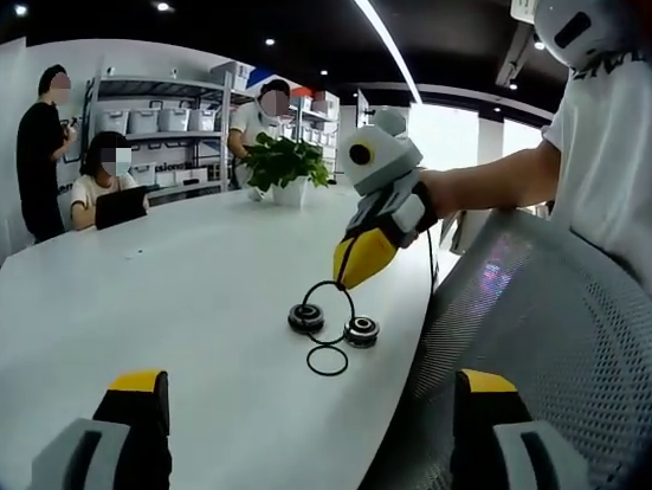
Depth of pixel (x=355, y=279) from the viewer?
17.7 cm.
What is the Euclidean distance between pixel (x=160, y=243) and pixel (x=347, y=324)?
51.9 cm.
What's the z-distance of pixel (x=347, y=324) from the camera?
27.7 cm.
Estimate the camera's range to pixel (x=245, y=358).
23.3 cm.
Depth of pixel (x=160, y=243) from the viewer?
53.0 cm.
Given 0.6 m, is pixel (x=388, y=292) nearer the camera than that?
Yes.
